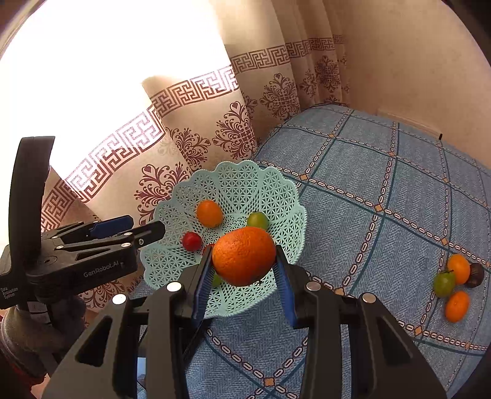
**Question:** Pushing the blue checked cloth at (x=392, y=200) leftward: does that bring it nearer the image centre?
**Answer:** Yes

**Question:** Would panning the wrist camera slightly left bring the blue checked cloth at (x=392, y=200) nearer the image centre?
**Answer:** No

